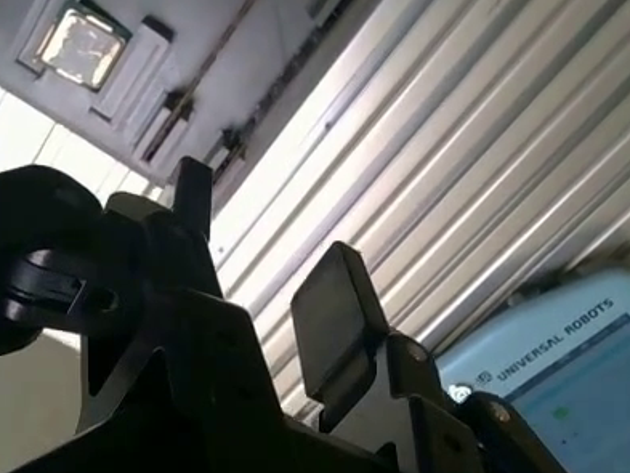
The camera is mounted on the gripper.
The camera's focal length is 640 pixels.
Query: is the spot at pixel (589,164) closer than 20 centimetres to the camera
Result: nope
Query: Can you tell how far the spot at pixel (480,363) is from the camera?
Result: Estimated at 39.9 centimetres.
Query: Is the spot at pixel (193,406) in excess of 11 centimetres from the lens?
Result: nope
